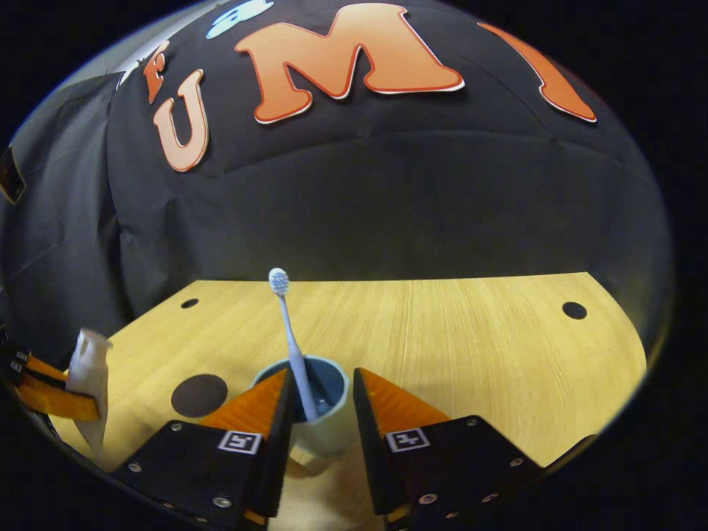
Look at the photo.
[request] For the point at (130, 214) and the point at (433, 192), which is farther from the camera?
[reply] the point at (130, 214)
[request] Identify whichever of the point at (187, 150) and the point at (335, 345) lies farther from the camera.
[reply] the point at (187, 150)
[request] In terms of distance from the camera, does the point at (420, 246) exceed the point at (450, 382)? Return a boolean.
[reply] true
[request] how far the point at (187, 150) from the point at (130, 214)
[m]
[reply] 0.386 m
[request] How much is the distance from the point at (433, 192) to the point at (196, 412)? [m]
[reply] 0.498 m
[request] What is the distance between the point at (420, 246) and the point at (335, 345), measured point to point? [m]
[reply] 0.238 m
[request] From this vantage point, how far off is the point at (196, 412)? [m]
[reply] 0.192 m
